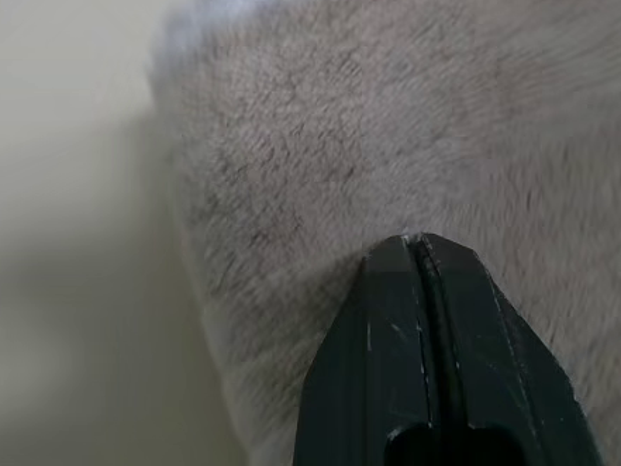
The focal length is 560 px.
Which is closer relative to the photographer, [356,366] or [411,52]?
[356,366]

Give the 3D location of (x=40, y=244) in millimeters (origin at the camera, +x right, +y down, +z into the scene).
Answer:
(-59, 2, 127)

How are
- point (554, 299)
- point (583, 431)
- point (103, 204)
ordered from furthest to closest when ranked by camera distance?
1. point (103, 204)
2. point (554, 299)
3. point (583, 431)

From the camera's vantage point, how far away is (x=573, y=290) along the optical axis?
9.0 cm

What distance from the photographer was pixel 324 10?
0.108 m

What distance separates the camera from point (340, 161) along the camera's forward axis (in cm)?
9.9

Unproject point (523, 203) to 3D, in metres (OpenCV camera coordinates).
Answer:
(0.039, -0.005, 0.098)

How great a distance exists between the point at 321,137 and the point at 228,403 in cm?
4.8

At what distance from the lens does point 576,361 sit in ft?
0.274

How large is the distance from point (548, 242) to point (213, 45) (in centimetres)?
7.2

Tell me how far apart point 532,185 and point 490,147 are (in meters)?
0.011

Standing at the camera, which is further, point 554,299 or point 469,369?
point 554,299

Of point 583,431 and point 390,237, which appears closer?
point 583,431

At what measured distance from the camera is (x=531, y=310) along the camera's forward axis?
0.089m

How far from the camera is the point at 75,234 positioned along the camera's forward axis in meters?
0.125

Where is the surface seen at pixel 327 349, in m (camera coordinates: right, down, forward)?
(0.002, 0.015, 0.070)

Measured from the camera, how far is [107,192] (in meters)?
0.127

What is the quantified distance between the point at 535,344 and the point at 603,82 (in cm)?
6.9

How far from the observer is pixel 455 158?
101 millimetres

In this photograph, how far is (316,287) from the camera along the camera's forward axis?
0.093m

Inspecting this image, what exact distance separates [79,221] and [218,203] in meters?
0.047

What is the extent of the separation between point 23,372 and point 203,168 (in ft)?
0.180

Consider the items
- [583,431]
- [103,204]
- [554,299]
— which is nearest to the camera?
[583,431]
